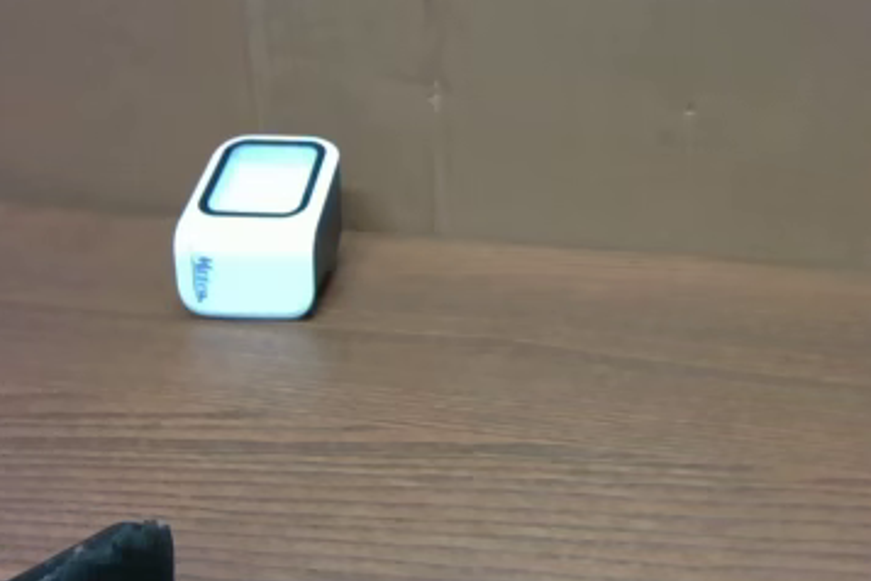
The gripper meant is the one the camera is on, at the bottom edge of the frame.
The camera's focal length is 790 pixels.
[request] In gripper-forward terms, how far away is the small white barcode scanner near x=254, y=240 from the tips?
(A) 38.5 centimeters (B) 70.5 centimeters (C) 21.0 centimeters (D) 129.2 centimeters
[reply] (A) 38.5 centimeters
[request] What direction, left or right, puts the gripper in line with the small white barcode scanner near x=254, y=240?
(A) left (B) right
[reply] (A) left
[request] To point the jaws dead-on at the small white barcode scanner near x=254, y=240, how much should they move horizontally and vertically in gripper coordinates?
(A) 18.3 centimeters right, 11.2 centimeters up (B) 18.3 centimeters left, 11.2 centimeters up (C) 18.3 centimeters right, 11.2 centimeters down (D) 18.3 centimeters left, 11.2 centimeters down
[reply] (D) 18.3 centimeters left, 11.2 centimeters down
